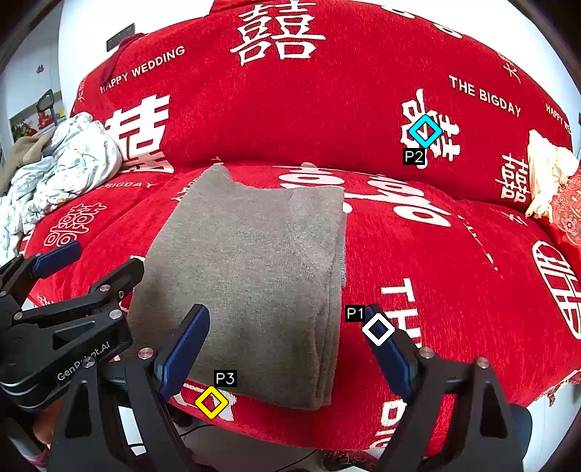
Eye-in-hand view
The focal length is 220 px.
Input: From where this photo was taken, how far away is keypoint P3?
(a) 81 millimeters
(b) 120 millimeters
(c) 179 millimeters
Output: (c)
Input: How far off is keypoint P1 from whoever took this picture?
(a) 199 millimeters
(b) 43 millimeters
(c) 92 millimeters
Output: (c)
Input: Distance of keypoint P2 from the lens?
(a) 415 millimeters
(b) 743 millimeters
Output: (a)
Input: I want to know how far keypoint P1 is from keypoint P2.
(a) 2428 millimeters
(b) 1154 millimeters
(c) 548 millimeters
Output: (c)
